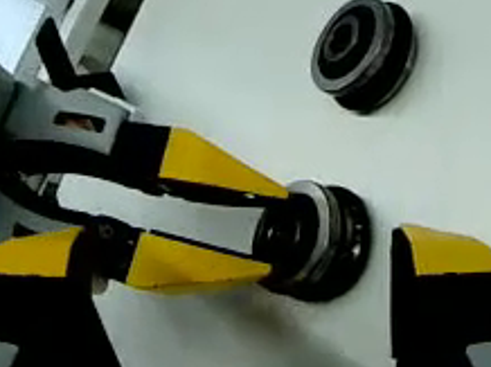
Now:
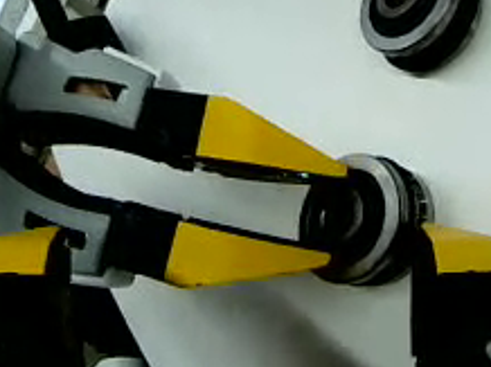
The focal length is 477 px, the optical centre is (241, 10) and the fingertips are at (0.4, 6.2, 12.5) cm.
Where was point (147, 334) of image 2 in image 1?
[124, 345]
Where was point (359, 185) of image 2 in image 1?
[299, 207]
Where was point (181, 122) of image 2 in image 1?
[148, 150]
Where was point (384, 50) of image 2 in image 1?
[328, 91]
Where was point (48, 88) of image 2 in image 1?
[41, 121]
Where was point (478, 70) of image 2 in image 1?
[409, 106]
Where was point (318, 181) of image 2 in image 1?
[267, 203]
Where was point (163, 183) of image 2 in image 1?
[134, 203]
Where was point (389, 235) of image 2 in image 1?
[320, 250]
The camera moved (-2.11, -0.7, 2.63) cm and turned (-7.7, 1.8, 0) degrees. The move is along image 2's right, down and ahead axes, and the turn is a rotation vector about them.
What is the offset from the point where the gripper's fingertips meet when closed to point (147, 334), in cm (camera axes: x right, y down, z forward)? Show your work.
Same point in image 1: (124, 345)
Lens distortion: too large to triangulate
Estimated depth ~ 21.6 cm
Right of the camera ~ -5.2 cm
Down from the camera ~ 17.9 cm
From the fingertips = (right, down, depth) - fingertips = (-5.2, 17.9, 21.6) - (0.4, 6.2, 12.5) = (-5.6, 11.7, 9.1) cm
Between the fingers? no
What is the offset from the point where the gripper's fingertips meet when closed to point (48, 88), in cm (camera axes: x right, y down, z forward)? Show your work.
Same point in image 1: (41, 121)
Lens distortion: too large to triangulate
Estimated depth ~ 15.9 cm
Right of the camera ~ -6.9 cm
Down from the camera ~ 2.8 cm
From the fingertips = (right, down, depth) - fingertips = (-6.9, 2.8, 15.9) - (0.4, 6.2, 12.5) = (-7.3, -3.4, 3.4) cm
Between the fingers? no
